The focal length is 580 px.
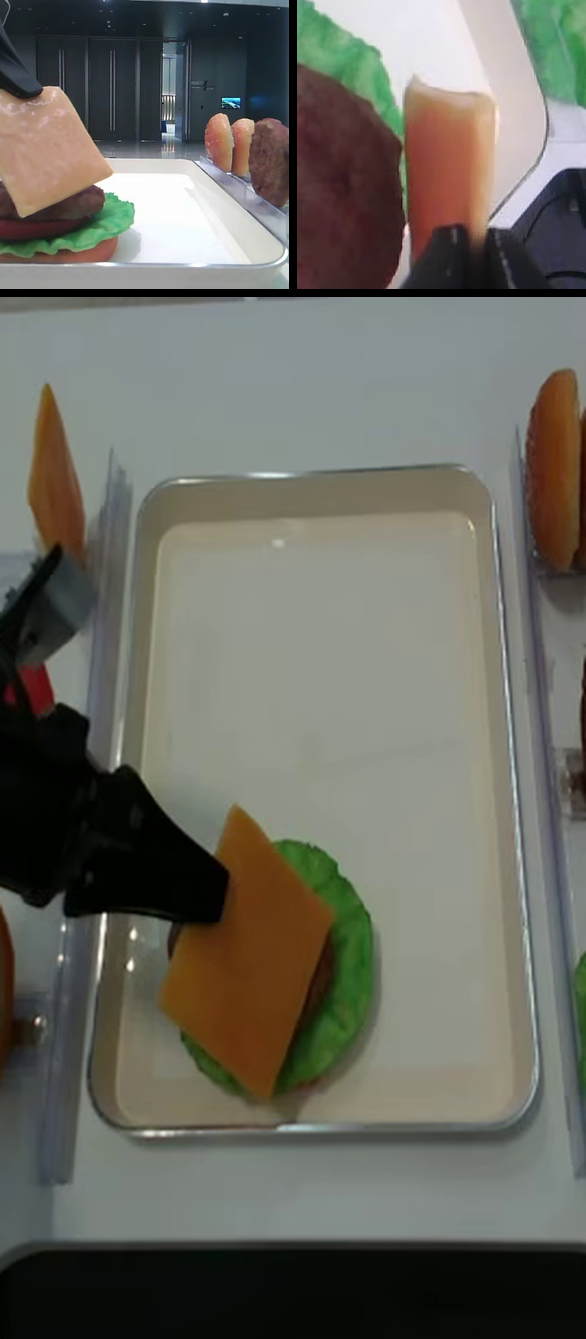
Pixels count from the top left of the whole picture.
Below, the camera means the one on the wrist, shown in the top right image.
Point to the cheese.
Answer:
(446, 155)

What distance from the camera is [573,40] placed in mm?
322

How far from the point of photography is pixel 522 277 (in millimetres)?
94

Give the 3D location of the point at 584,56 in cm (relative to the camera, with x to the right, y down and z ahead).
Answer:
(8.1, -5.0, 32.5)

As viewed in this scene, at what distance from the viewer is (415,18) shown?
26.2 cm

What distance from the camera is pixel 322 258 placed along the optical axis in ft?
0.573

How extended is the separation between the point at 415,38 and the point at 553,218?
126.4 cm

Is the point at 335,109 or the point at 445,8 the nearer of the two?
the point at 335,109

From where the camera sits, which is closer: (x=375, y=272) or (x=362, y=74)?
(x=375, y=272)

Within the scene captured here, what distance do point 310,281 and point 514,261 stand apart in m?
0.089

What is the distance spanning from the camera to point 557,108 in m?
0.340

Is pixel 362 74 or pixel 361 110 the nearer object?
pixel 361 110

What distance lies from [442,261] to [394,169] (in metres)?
0.098

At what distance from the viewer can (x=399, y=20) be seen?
25.5cm

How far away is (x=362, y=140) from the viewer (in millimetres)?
186

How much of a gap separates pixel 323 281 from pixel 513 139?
6.01 inches

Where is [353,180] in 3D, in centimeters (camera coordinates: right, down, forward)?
(-2.7, 1.1, 18.4)

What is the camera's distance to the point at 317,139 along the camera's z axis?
0.175m
